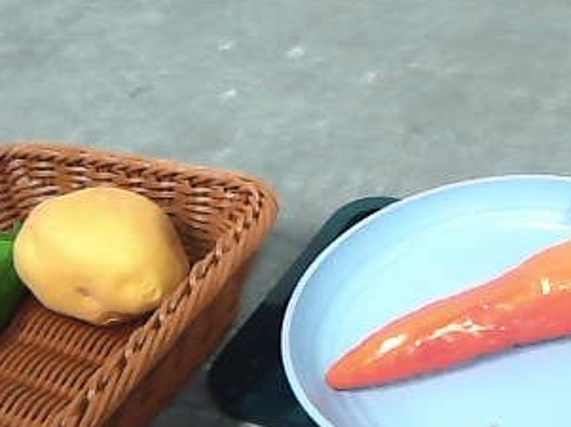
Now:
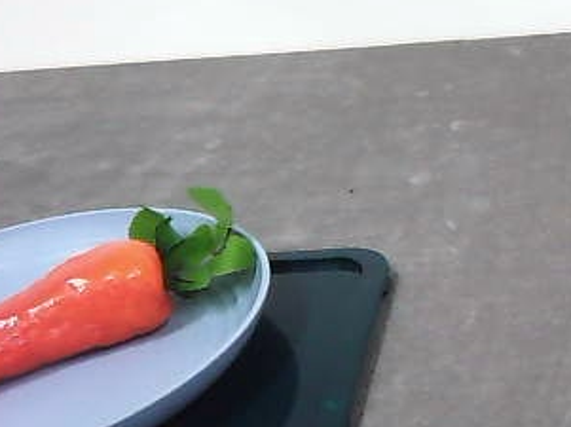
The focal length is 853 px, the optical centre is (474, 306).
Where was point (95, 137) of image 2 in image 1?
[504, 52]
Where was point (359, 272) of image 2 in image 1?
out of view
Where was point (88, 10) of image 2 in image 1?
out of view
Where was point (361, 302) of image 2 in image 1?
out of view
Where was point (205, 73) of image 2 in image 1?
out of view
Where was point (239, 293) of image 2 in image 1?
out of view
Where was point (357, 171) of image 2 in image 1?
out of view
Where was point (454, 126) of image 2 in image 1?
out of view
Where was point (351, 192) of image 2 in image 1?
out of view
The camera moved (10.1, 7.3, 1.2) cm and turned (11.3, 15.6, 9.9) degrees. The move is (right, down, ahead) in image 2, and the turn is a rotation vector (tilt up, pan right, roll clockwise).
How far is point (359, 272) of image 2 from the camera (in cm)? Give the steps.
In image 1: out of view, so can't triangulate
Depth by eye ~ 41.4 cm
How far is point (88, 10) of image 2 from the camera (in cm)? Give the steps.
In image 1: out of view, so can't triangulate
Depth by eye ~ 75.1 cm
